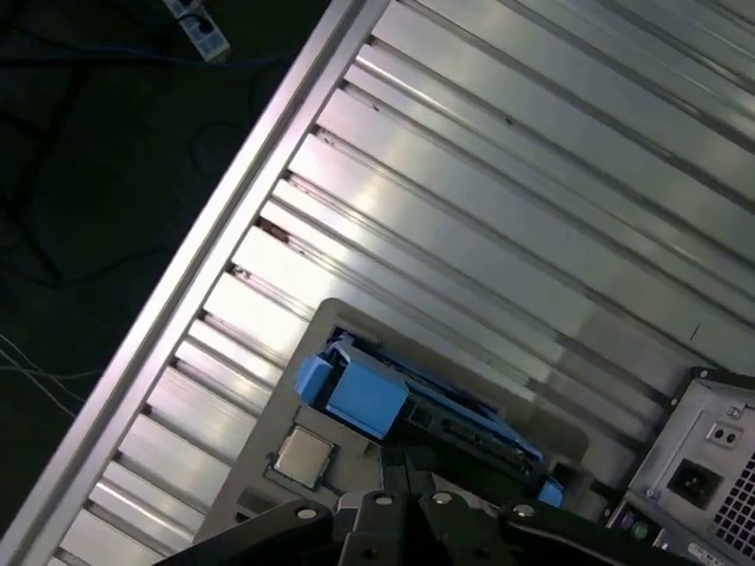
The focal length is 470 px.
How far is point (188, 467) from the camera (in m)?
0.34
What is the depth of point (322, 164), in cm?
34.7
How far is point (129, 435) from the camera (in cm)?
33.8
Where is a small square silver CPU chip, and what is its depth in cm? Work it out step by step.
Position in the image: (302, 460)
Edge pixels: (281, 445), (325, 467)
Size in pixels = √((325 - 281)² + (467 - 445)²) = 49 px
Actual size ≈ 3.4 cm
Distance = focal length · actual size / size in pixels = 470 · 3.4 / 49 = 32.6 cm
